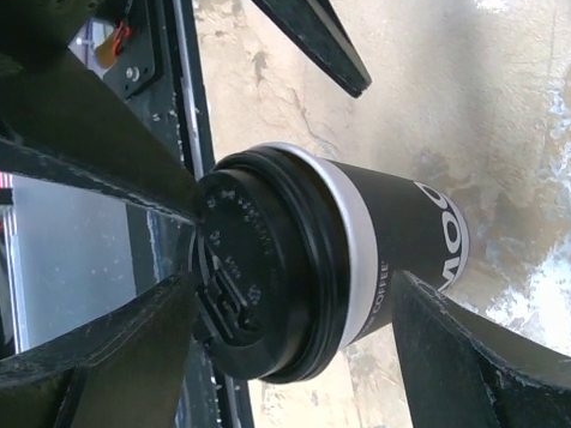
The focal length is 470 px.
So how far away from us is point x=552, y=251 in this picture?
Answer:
Approx. 21 centimeters
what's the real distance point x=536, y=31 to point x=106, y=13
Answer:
Approx. 39 centimeters
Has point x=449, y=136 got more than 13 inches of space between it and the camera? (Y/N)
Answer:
N
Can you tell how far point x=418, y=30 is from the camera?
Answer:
Approx. 25 centimeters
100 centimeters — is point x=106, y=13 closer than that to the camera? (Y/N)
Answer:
Y
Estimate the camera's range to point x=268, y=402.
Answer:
Approx. 35 centimeters
